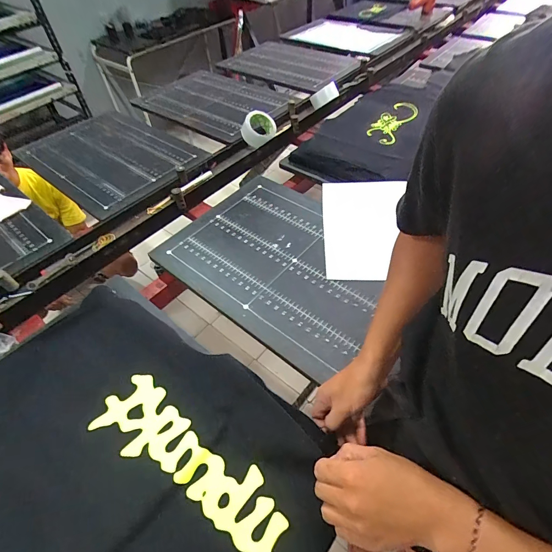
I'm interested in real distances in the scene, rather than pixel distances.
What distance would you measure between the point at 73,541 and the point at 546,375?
1.761ft

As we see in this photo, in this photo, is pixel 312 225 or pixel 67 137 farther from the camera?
pixel 67 137

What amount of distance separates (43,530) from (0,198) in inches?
38.64

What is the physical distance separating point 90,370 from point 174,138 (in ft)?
3.00

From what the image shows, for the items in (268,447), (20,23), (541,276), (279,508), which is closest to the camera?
(541,276)

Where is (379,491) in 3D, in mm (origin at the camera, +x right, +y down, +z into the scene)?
(98, 206, 314)

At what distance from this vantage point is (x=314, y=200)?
2.954 ft

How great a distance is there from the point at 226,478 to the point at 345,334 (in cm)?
30.9

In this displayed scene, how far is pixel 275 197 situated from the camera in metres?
0.92

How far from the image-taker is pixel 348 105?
1266 millimetres

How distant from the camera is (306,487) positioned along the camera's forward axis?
0.41 m

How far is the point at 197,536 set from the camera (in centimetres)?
40.1

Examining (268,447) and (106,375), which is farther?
(106,375)

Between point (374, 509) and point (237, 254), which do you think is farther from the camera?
point (237, 254)

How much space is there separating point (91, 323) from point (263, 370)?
1016 millimetres

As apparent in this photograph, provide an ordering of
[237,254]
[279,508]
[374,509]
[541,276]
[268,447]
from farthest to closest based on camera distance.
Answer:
[237,254], [268,447], [279,508], [374,509], [541,276]

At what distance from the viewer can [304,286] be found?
27.59 inches

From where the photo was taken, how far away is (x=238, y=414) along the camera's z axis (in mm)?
483

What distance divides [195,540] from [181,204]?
2.417 ft

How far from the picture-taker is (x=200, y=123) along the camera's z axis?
3.952 feet

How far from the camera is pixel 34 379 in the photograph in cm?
57.3

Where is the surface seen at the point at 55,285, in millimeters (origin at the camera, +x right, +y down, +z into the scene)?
(-508, 21, 760)

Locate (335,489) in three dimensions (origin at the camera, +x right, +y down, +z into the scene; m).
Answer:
(0.060, 0.216, 0.334)
